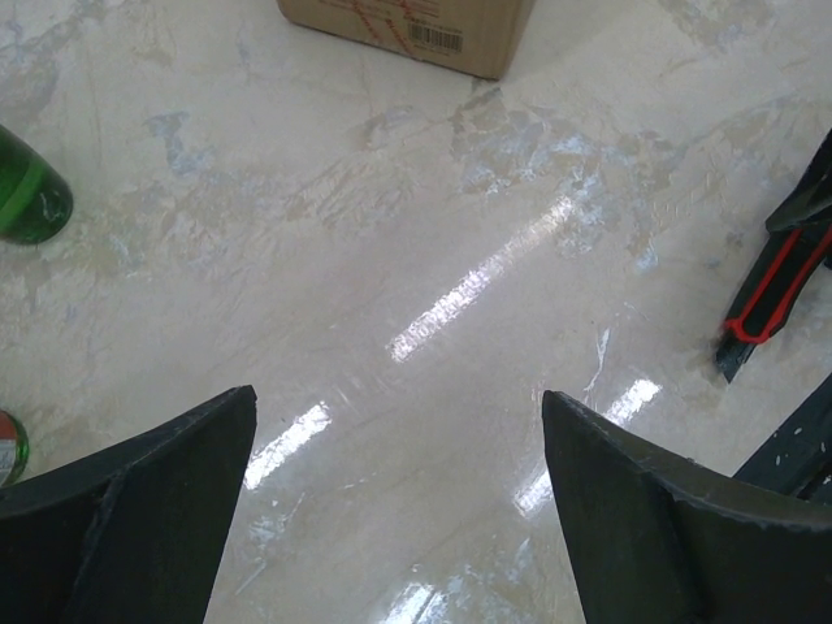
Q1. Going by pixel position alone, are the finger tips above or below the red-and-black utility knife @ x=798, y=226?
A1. The finger tips appear below the red-and-black utility knife @ x=798, y=226 in the image.

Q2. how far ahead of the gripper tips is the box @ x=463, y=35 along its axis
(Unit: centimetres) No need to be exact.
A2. Depth-wise, along the approach, the box @ x=463, y=35 lies in front of the fingers by 29 centimetres.

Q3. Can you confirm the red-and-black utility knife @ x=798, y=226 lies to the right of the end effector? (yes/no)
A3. Yes.

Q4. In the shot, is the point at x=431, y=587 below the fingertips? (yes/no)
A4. Yes.

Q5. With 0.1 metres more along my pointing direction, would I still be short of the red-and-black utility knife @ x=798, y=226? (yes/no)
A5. Yes.

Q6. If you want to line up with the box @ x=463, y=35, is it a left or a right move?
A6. To bring the tool in line with the box @ x=463, y=35, nudge it right.

